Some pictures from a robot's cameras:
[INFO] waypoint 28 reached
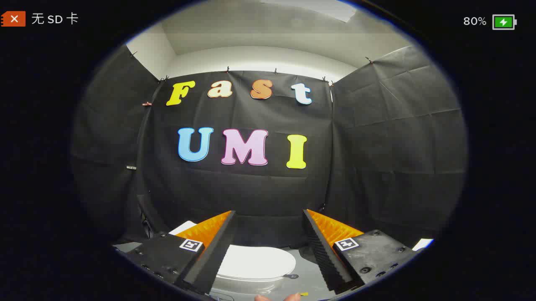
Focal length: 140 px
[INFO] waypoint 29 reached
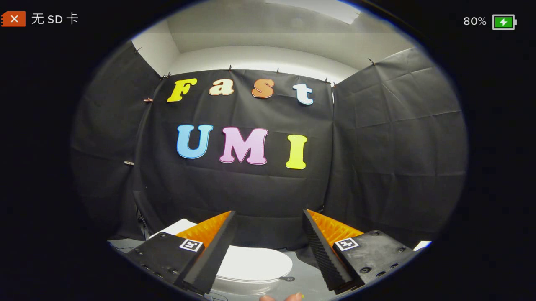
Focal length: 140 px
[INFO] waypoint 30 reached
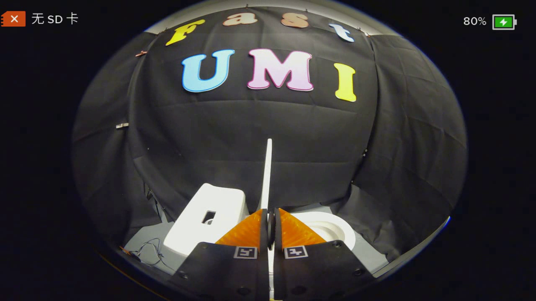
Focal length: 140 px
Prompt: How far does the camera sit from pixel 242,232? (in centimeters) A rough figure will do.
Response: 9 centimetres.

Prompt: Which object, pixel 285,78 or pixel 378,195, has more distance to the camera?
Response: Pixel 378,195.

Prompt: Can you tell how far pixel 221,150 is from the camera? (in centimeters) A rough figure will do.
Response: 82 centimetres.

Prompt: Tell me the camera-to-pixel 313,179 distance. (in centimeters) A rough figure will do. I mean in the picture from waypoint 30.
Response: 99 centimetres.

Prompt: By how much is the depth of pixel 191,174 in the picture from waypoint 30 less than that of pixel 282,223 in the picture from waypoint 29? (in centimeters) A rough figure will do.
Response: 15 centimetres.

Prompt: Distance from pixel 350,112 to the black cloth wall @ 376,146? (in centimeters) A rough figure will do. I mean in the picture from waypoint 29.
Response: 43 centimetres.

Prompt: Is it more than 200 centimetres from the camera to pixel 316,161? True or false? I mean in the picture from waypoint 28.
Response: False.

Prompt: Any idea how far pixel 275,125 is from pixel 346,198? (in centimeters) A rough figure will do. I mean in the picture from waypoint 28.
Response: 92 centimetres.

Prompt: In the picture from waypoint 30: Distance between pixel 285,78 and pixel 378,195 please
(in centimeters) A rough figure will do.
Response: 123 centimetres.

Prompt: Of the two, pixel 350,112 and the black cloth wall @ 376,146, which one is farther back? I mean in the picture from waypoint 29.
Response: Pixel 350,112.

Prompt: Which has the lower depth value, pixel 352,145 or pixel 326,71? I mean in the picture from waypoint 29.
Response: Pixel 352,145.

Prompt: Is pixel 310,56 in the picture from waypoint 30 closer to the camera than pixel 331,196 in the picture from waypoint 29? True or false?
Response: True.

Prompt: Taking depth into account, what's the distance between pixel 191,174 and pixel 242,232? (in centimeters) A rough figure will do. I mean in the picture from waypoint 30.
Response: 99 centimetres.

